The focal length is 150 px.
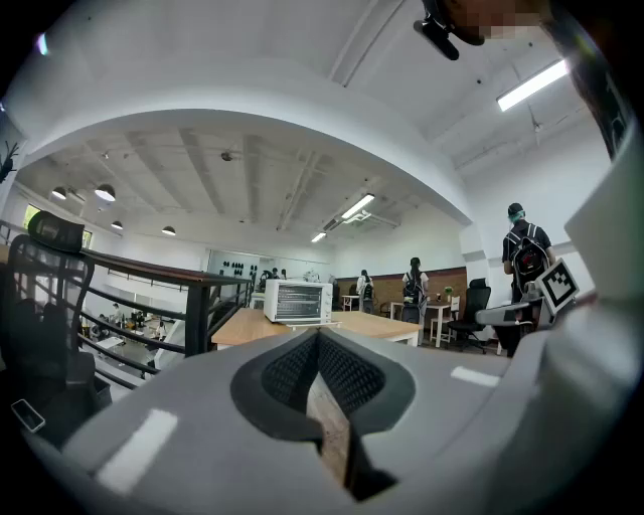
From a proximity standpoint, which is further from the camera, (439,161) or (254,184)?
(254,184)

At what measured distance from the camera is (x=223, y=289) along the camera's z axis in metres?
4.931

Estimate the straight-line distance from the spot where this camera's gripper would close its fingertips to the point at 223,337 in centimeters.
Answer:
64.0

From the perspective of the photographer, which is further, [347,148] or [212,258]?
[212,258]

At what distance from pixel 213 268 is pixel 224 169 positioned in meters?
3.594

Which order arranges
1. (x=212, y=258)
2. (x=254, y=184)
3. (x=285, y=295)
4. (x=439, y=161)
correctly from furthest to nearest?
(x=212, y=258)
(x=254, y=184)
(x=439, y=161)
(x=285, y=295)

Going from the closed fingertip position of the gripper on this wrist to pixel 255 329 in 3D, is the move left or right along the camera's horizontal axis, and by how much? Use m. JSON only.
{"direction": "left", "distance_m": 0.336}

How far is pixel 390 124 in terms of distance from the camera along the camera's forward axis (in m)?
1.471

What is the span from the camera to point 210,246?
5.025 meters

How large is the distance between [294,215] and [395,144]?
4.596 metres

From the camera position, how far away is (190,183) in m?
3.529

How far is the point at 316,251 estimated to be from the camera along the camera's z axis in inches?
249.30

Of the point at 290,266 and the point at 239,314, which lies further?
the point at 290,266

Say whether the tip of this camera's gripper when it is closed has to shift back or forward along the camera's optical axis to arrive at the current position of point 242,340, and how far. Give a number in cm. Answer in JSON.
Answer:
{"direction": "forward", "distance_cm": 42.7}

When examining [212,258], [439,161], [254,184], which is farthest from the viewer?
[212,258]

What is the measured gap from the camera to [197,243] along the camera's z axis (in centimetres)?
485.8

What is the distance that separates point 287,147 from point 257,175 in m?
1.305

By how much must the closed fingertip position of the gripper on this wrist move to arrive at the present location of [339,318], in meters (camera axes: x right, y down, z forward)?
(0.165, 0.471, 1.077)

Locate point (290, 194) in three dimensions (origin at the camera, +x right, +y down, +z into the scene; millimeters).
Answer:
(-816, -1744, 4165)

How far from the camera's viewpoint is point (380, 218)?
3856 mm

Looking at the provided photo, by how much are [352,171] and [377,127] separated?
1.945 m

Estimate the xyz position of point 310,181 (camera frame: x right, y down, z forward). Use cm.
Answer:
(-21.2, -190.7, 370.2)

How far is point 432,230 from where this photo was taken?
10.513 feet

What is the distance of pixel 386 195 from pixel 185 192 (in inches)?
239.76

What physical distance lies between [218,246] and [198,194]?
2.024 meters

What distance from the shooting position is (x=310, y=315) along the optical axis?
3.288ft

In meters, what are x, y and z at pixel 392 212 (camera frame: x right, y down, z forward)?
(2.262, -1.288, 4.261)
